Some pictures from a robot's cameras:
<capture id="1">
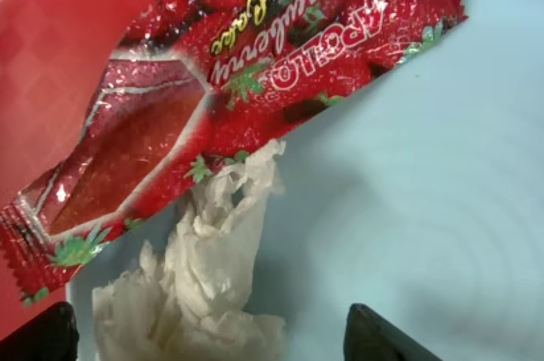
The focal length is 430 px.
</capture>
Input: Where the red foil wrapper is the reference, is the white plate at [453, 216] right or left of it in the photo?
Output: right
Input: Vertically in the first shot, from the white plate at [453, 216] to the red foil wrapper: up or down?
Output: up
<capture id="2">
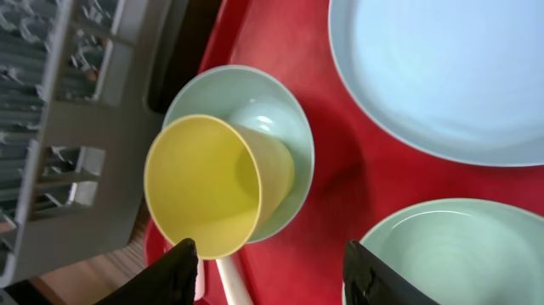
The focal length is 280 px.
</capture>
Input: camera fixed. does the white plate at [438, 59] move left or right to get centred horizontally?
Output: left
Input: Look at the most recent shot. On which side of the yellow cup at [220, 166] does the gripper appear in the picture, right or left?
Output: right
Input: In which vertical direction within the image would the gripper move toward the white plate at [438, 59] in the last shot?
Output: up
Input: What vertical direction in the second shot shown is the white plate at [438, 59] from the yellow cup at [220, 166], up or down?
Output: up
